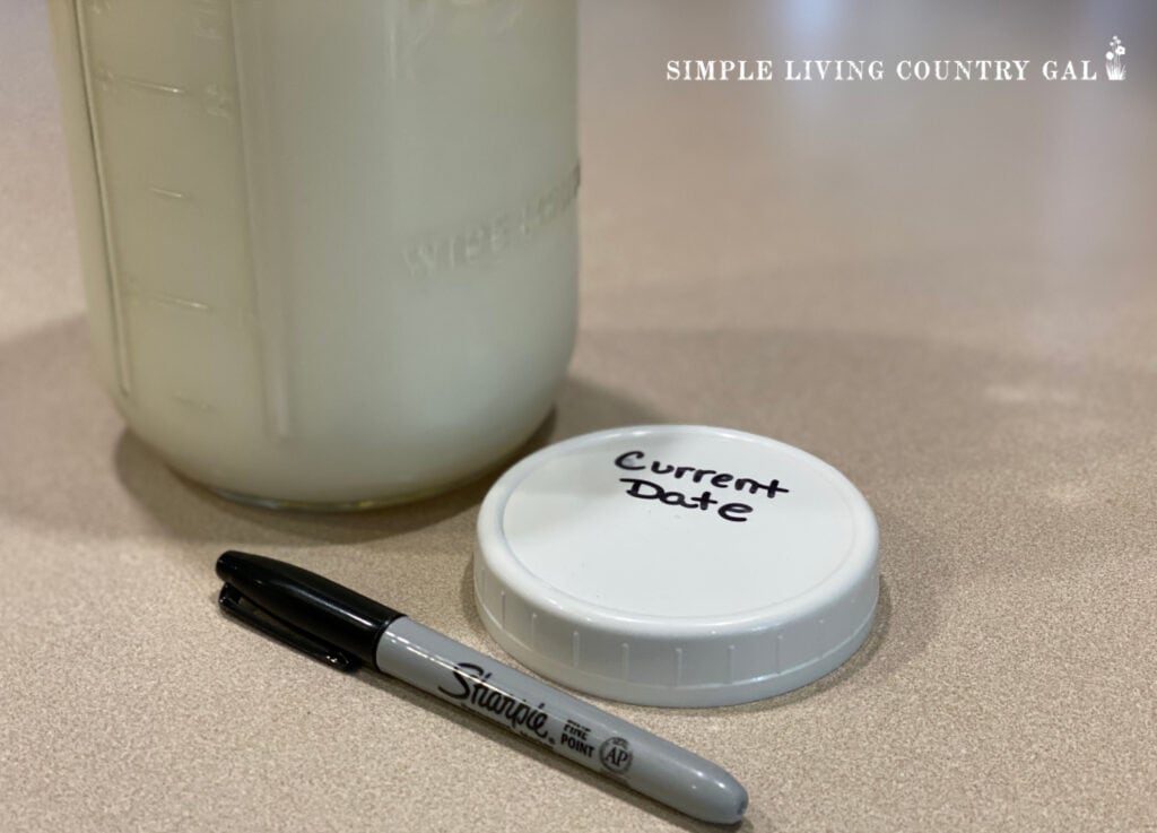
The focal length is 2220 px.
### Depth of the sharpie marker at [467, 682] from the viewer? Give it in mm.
470 mm.

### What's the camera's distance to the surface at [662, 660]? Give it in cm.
47.2 cm.

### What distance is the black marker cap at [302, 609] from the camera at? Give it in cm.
49.2 cm.

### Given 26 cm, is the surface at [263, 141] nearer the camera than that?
No.

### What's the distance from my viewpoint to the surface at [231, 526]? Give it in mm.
548 mm.

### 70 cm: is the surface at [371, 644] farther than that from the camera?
No.

